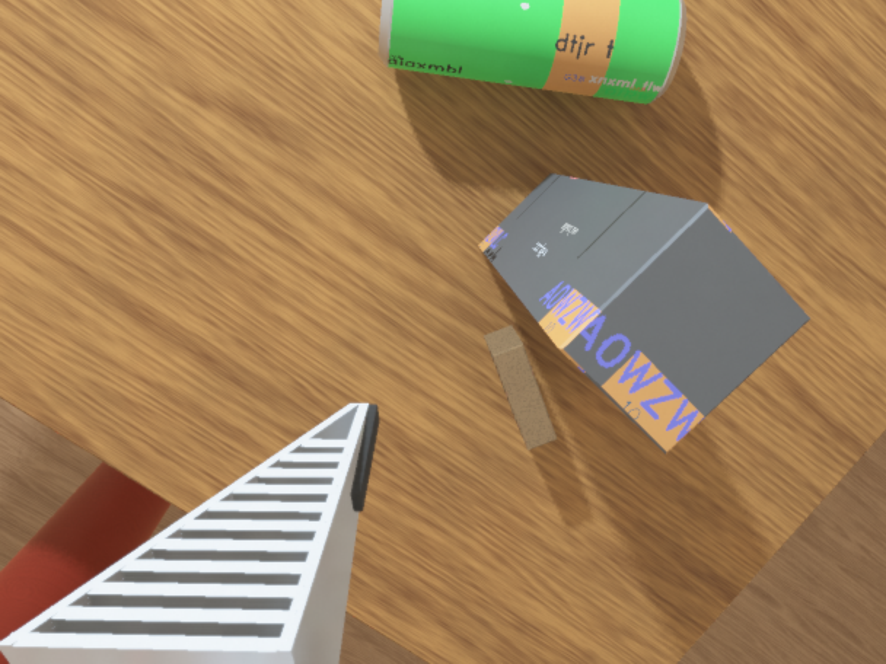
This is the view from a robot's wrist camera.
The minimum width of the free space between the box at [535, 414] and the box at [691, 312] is 1.7 cm.
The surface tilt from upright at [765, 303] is 90°.
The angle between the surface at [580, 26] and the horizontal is 3°.
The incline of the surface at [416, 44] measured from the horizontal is 42°.
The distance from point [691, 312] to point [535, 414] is 18.8 cm.
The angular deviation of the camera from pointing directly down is 14°.
